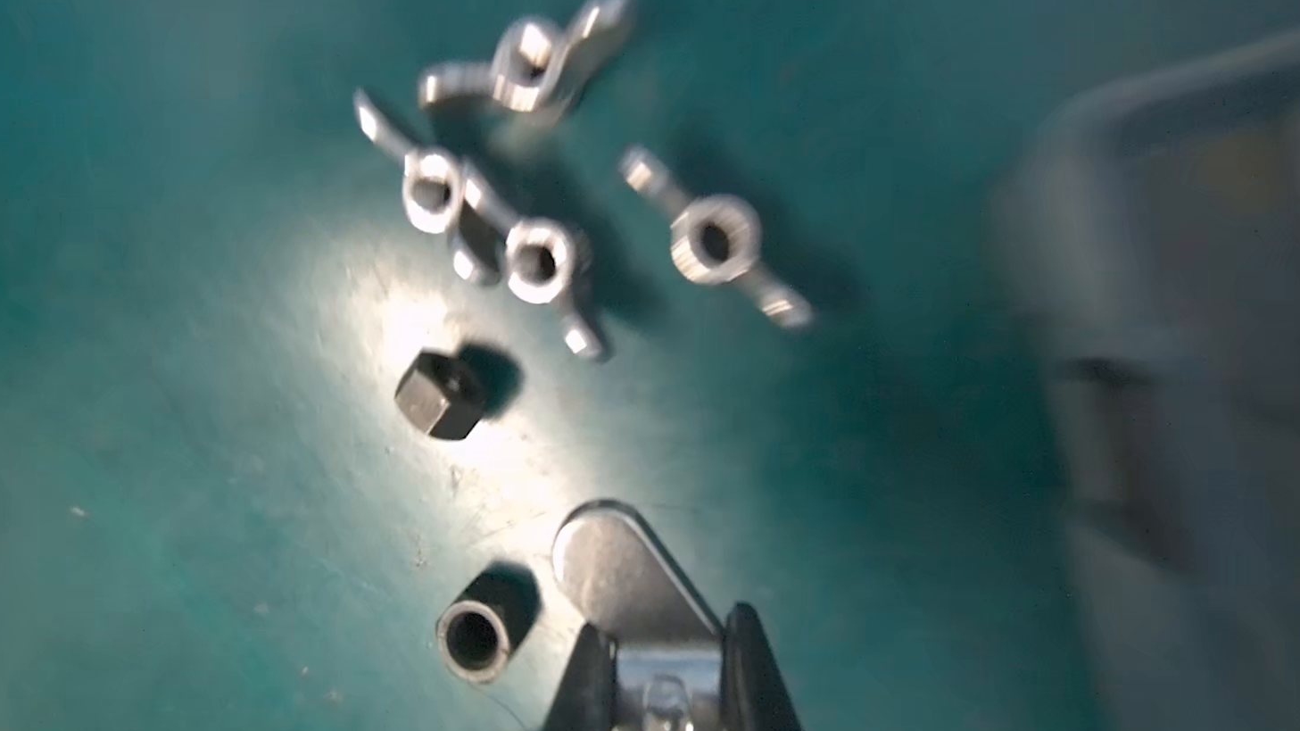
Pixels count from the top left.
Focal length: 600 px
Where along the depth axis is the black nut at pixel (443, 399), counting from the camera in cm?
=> 14.6 cm
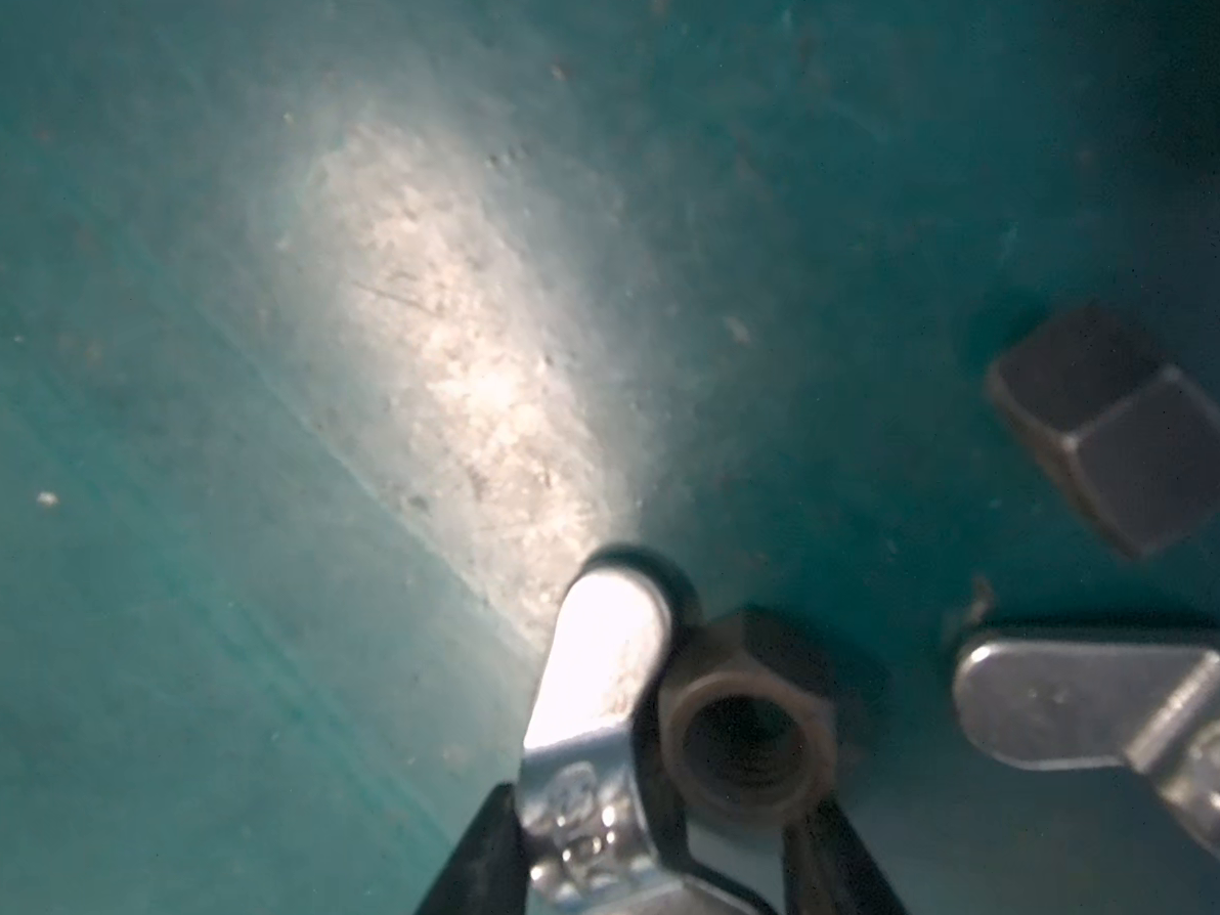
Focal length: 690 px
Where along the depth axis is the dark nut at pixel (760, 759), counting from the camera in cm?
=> 8.6 cm
